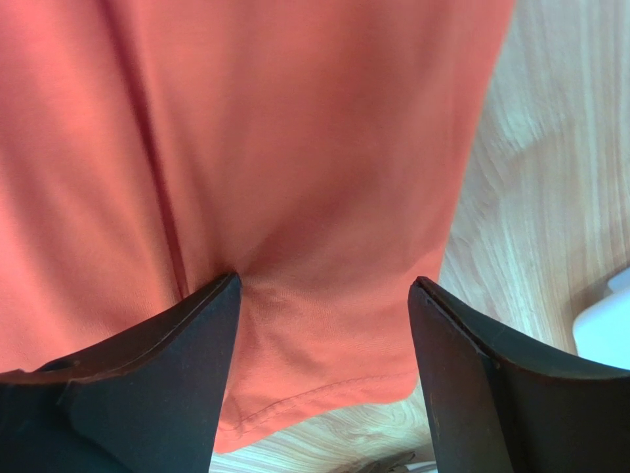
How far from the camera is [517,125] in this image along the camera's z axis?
0.148 m

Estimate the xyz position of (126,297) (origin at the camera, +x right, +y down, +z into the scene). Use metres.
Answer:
(-0.064, 0.021, 0.145)

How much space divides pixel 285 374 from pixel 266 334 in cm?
3.0

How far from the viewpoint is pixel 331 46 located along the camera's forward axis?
0.364 feet

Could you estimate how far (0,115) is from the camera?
10.1 cm

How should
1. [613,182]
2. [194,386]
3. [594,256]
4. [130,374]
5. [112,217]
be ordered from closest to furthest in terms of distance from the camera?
[130,374] < [194,386] < [112,217] < [613,182] < [594,256]

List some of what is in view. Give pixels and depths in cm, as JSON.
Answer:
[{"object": "cloth", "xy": [285, 128], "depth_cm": 12.3}]

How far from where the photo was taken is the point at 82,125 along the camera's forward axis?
0.108 metres

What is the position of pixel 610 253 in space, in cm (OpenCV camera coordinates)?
(15.9, 0.9, 22.2)

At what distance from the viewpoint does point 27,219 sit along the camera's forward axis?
4.65 inches

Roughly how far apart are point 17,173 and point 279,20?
78 millimetres

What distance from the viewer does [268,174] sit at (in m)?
0.131

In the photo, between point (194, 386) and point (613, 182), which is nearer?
point (194, 386)

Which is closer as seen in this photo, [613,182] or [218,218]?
[218,218]

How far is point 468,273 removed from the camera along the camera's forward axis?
19.5 centimetres

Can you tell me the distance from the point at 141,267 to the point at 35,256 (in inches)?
1.16

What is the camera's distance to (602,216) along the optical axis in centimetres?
19.8

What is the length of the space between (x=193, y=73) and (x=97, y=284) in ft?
0.251
